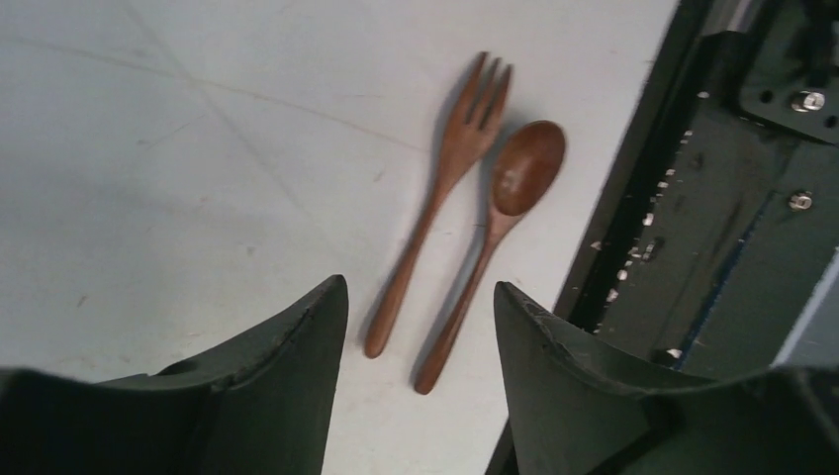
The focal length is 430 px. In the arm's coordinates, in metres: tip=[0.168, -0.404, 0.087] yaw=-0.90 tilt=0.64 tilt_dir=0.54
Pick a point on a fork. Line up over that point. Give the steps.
Fork: at (435, 198)
Where the gripper would land: (405, 237)
Error right in the image ≈ 0.016 m
Error up in the image ≈ 0.022 m
Image right, in the arm's axes = (cos(yaw), sin(yaw)) = (cos(-0.90), sin(-0.90)) = (0.622, -0.783)
Image up, in the arm's axes = (-sin(yaw), cos(yaw)) = (0.783, 0.622)
Move = error right * image right + error up * image up = 0.016 * (0.622, -0.783) + 0.022 * (0.783, 0.622) = (0.027, 0.001) m
Target = tip + move = (0.168, -0.404) + (0.027, 0.001) = (0.195, -0.403) m
Length of the move = sqrt(0.027^2 + 0.001^2) = 0.027 m
Lined up before the move (within 0.02 m)? 0.027 >= 0.02, so no
